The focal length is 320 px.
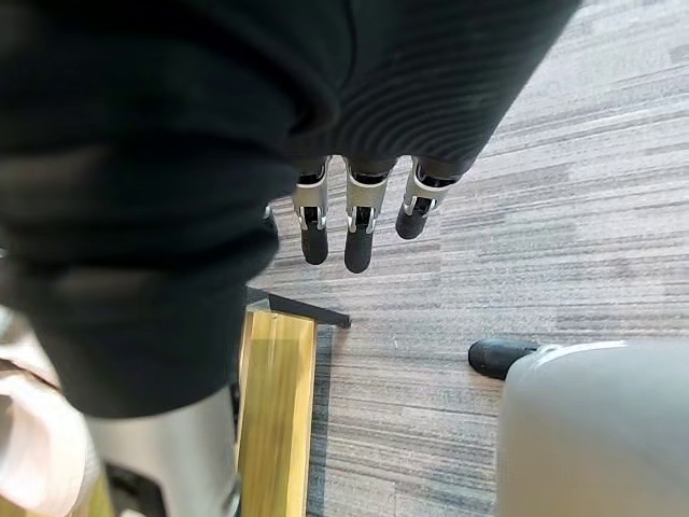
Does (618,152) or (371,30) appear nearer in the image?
(371,30)

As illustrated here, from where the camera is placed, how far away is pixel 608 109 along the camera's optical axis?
0.534 m

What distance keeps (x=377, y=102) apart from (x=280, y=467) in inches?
24.97

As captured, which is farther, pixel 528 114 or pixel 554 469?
pixel 528 114

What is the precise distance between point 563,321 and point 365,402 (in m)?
0.368

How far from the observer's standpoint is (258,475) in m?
0.581

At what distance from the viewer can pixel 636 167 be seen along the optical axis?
50.1cm

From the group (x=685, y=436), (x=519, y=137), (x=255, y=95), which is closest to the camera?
(x=255, y=95)

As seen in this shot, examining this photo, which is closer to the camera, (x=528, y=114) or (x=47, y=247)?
(x=47, y=247)

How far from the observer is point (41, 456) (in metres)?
0.264

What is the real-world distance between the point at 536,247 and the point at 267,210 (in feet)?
1.959

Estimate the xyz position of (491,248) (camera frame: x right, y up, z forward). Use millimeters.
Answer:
(276, 46, 579)

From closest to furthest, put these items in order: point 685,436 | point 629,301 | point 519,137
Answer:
1. point 685,436
2. point 629,301
3. point 519,137

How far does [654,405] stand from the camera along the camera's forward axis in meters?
0.132

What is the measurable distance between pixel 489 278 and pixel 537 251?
0.086 meters

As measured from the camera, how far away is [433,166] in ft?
0.332

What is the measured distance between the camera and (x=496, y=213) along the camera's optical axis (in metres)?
0.586

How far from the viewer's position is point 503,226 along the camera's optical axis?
577 mm

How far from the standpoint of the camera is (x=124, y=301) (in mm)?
46

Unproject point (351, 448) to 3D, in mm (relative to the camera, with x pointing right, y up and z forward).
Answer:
(30, -336, 631)

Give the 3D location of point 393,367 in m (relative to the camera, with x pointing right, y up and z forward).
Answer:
(0.110, -0.179, 0.622)

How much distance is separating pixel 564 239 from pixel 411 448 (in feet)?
1.437

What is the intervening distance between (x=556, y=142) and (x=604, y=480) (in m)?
0.598
